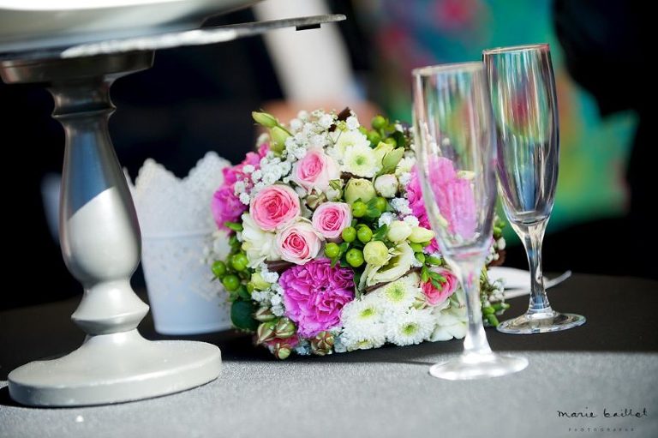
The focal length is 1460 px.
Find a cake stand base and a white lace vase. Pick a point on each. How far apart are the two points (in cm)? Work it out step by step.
Cake stand base: at (115, 371), depth ≈ 96.7 cm
White lace vase: at (181, 247), depth ≈ 117.5 cm
Gap in the image plane ≈ 8.2 cm
Depth gap = 117.5 - 96.7 = 20.8 cm
Straight-line distance = sqrt(gap in the image plane^2 + depth gap^2) = sqrt(8.2^2 + 20.8^2) = 22.4 cm
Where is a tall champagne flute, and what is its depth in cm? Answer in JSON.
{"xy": [459, 194], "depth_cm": 89.2}
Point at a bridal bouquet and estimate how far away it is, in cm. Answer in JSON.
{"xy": [337, 240], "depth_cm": 103.2}
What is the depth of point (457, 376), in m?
0.914
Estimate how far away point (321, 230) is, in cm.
102.1
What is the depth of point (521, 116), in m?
1.009
